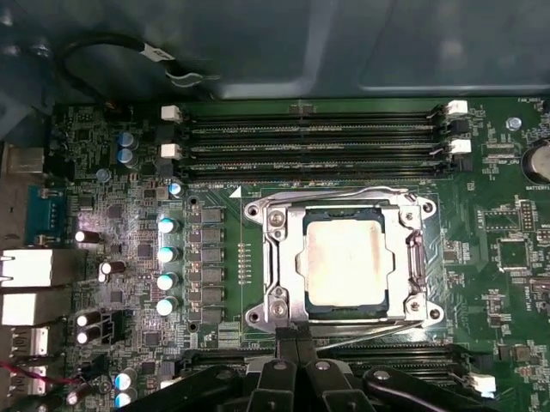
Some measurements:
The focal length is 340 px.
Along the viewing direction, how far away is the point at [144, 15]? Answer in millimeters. about 127 mm
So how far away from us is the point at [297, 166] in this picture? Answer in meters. about 0.185 m
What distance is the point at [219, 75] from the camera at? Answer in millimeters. about 172 mm
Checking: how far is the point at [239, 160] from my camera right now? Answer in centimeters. about 18.4 cm
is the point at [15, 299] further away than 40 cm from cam nope
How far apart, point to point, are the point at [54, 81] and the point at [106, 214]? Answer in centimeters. about 6.8 cm
